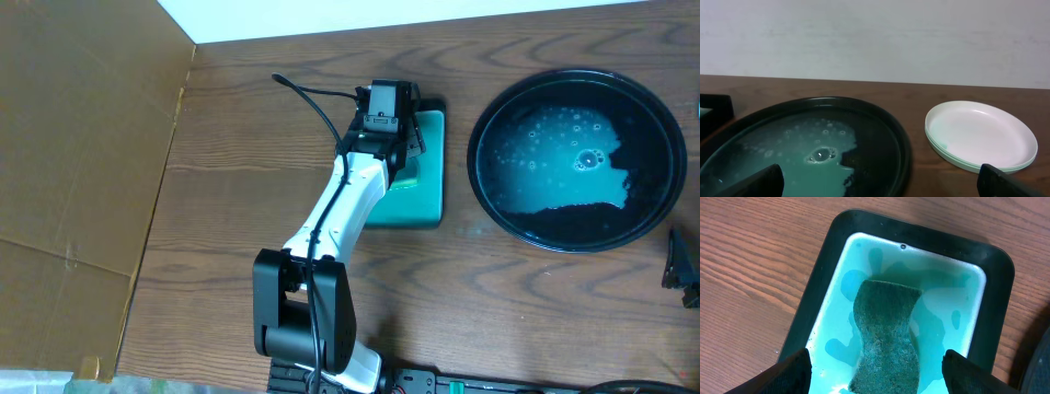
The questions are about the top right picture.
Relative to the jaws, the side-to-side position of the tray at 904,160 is 4.4 cm right.
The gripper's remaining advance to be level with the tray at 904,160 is 18.7 cm.
